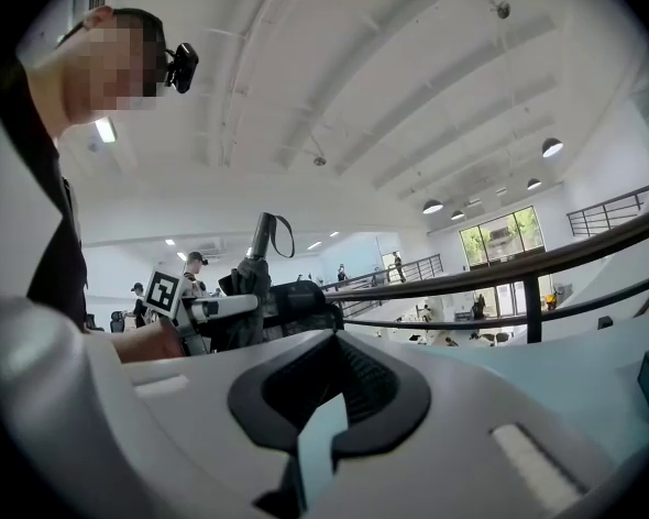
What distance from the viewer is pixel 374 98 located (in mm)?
2008

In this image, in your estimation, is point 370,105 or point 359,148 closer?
point 370,105

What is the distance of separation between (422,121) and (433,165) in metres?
1.731

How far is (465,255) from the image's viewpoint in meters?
5.243

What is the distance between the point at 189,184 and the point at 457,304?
9478mm

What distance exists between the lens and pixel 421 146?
3220 mm

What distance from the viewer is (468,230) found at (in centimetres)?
504.7

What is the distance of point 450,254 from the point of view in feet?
18.522

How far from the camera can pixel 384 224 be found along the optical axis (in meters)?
4.761

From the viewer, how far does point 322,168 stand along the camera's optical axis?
3648 mm

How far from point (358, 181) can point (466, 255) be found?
5.275 metres

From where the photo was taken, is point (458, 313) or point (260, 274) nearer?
point (260, 274)

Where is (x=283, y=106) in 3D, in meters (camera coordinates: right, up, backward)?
(-0.669, 2.304, -1.908)

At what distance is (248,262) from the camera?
0.304m

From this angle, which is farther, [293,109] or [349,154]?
[349,154]

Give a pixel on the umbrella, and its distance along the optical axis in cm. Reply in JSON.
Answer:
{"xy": [254, 268], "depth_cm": 29.9}

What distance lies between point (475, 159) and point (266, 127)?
5.341 meters

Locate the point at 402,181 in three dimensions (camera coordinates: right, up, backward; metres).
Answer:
(2.397, 2.407, -4.503)
